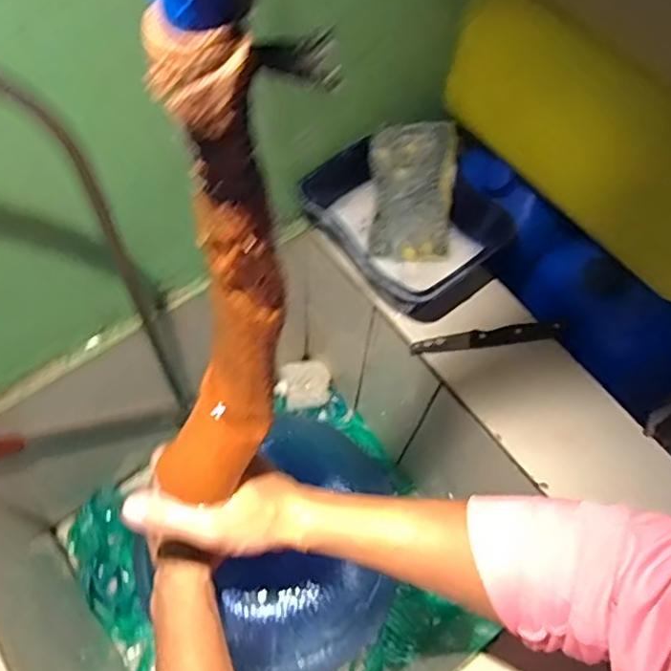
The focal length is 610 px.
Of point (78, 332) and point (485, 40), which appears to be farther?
point (78, 332)

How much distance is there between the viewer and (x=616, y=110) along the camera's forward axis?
54.0 centimetres

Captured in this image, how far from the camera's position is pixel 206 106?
0.19m

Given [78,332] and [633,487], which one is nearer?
[633,487]

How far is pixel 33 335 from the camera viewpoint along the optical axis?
67.4cm

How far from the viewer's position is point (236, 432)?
1.206 ft

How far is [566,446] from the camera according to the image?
64.3cm

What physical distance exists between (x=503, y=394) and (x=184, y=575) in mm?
376

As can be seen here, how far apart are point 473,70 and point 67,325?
518mm

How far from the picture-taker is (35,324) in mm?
674

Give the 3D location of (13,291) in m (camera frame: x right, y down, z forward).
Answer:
(-0.347, -0.047, 0.653)

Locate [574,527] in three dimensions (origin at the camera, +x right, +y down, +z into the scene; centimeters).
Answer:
(14.6, 11.7, 37.1)

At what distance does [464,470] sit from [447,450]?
0.04 metres

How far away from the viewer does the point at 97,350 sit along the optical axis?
67.2 centimetres

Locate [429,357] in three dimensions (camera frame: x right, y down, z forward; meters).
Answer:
(0.103, 0.024, 0.674)

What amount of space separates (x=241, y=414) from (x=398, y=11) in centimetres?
56.8

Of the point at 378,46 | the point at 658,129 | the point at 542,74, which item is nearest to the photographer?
the point at 658,129

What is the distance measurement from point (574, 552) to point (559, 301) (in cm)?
79.1

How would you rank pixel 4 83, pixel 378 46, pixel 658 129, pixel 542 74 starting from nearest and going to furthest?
pixel 4 83 → pixel 658 129 → pixel 542 74 → pixel 378 46

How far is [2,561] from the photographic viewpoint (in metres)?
0.82

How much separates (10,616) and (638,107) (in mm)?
921

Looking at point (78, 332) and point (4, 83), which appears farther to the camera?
point (78, 332)

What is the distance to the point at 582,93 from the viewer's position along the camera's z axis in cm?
55.7
